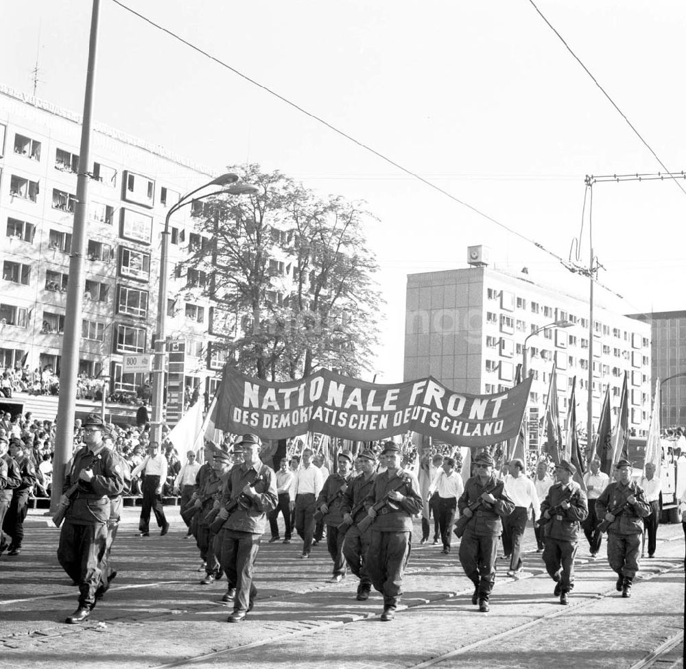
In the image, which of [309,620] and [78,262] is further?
[78,262]

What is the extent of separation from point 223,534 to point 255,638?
1632mm

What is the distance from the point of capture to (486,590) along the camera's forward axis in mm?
11383

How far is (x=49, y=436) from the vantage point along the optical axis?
2733 cm

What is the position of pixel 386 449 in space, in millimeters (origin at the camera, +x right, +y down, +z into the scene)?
(500, 1326, 11609)

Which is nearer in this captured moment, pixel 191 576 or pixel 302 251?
pixel 191 576

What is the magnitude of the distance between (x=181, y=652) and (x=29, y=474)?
843 cm

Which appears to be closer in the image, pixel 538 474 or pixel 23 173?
pixel 538 474

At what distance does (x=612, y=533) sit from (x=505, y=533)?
2995mm

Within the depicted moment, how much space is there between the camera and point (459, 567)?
16.0 m

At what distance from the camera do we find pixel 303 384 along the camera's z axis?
17953mm

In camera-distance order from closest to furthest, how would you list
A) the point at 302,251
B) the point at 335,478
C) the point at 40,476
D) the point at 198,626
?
the point at 198,626 < the point at 335,478 < the point at 40,476 < the point at 302,251

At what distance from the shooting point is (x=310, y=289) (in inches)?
1877

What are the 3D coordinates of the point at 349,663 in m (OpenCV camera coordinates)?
(0.05, 2.65, 8.13)

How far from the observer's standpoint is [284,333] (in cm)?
4381

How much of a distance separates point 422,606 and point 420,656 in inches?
121

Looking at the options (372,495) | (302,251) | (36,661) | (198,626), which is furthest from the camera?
(302,251)

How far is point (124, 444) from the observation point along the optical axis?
27.6 meters

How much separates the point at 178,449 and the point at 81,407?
28827 millimetres

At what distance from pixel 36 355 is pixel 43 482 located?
29253 mm

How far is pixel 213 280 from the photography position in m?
47.0

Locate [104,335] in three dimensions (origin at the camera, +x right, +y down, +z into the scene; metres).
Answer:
(-13.08, 0.06, 55.50)

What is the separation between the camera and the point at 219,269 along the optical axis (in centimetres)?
4709
